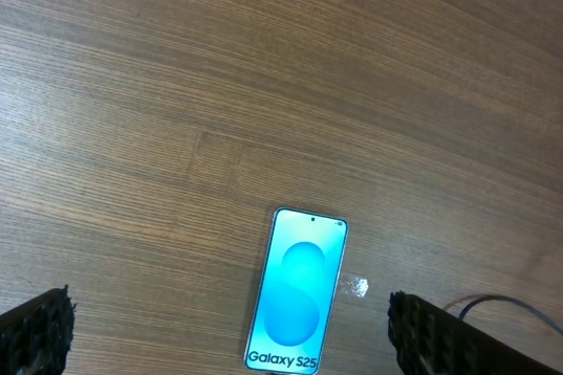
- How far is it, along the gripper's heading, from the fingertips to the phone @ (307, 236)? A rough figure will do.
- roughly 18 cm
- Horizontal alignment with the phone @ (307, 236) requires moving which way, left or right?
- right
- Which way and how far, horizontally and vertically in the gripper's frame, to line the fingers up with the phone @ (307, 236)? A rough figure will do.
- 6 cm right and 10 cm down
